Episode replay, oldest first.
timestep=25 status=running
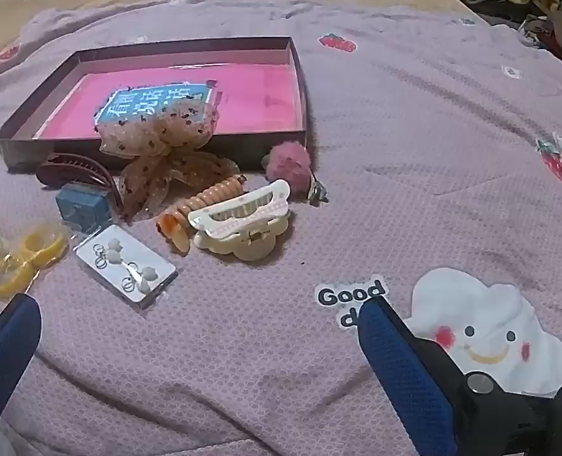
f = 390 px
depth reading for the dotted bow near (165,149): 11.5 inches.
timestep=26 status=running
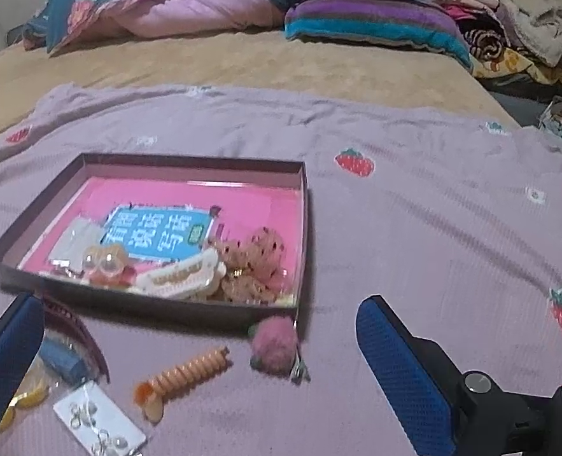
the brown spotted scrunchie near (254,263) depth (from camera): 13.1 inches.
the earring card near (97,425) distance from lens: 8.9 inches.
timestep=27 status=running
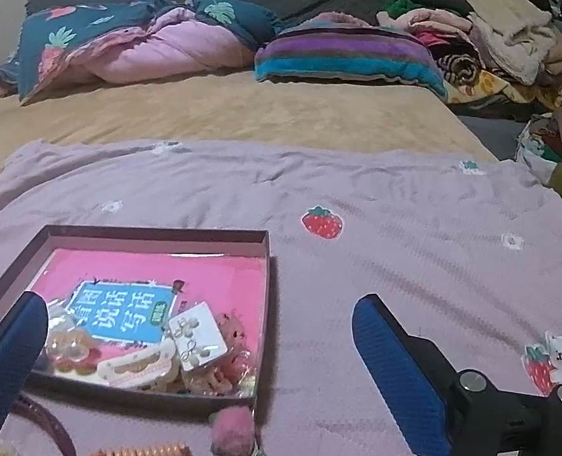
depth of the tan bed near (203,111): 37.0 inches.
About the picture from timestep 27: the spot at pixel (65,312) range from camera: 14.4 inches.
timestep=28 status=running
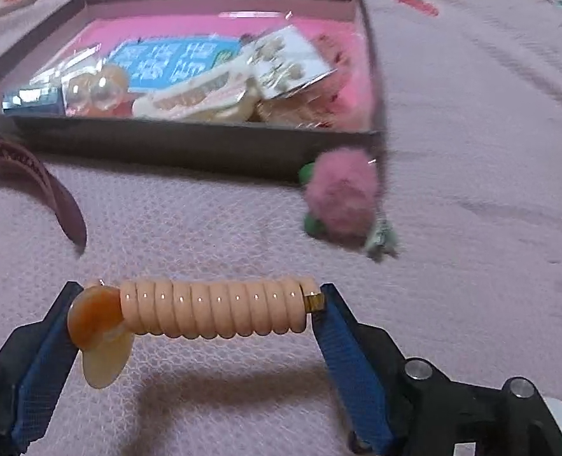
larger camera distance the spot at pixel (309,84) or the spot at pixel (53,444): The spot at pixel (309,84).
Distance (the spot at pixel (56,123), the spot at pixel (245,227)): 5.1 inches.
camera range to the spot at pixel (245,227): 7.5 inches.
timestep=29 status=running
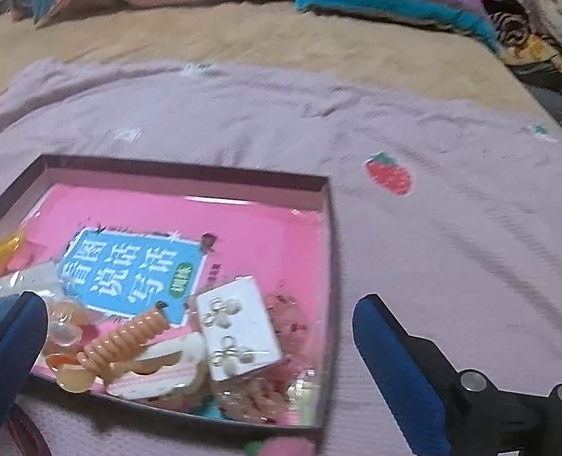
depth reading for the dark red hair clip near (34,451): 6.9 inches.
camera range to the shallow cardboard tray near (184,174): 14.2 inches.
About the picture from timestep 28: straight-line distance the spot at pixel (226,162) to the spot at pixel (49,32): 10.6 inches.
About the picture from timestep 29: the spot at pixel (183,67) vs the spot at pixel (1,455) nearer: The spot at pixel (1,455).
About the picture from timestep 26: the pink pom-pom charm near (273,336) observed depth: 11.0 inches.
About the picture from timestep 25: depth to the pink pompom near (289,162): 12.2 inches.
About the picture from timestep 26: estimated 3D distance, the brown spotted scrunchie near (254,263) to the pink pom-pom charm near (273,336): 3.0 inches.
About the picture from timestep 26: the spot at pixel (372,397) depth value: 10.6 inches.
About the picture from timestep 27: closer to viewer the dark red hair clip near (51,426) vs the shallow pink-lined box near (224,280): The dark red hair clip.
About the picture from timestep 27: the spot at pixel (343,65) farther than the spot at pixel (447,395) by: 41.6 inches.
